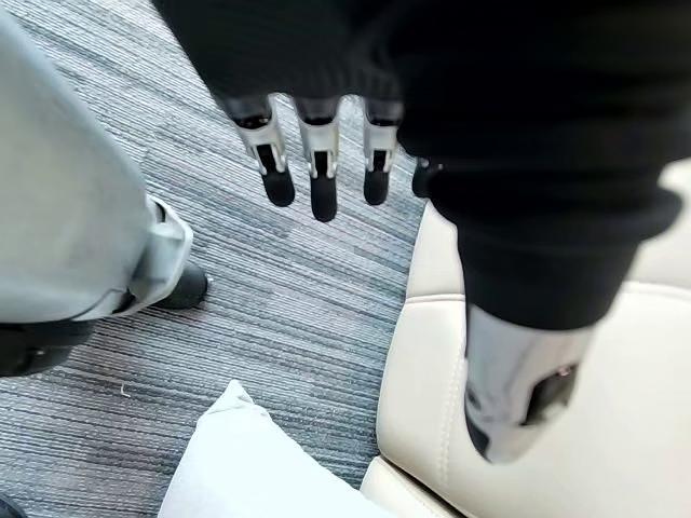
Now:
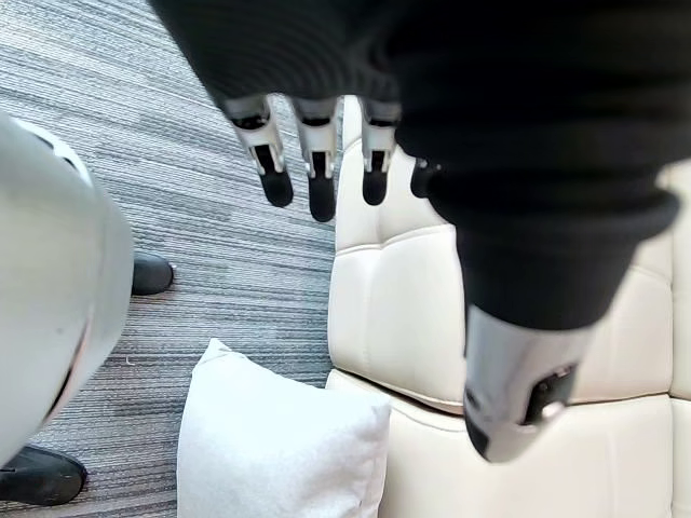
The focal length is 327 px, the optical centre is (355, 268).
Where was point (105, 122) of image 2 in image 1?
[176, 102]
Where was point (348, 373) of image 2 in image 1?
[403, 473]
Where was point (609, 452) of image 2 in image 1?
out of view
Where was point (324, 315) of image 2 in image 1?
[374, 376]
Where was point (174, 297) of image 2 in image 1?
[200, 317]
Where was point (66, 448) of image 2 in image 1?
[14, 492]
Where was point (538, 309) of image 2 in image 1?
on the gripper
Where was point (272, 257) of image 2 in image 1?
[326, 290]
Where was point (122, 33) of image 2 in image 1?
hidden
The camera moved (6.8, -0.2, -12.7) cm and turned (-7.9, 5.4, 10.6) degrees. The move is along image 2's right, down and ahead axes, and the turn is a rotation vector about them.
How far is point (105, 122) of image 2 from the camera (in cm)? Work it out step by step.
Match in image 1: (176, 102)
Lens distortion: small
Without the rotation = (176, 102) rotated by (7.9, -5.4, -10.6) degrees = (80, 73)
Parallax in y = 73 - 122 = -49 px
Pixels from centre = 73 - 268 = -195 px
Depth = (focal length * move down - pixels from centre * move ahead) / parallax = (327 * (-0.2) - (-195) * (-12.7)) / (-49) = (-65.4 - 2476.5) / (-49) = -2541.9 / (-49) = 51.9 cm
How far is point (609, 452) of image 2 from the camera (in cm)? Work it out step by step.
Match in image 1: out of view, so can't triangulate
Depth ~ 43.1 cm
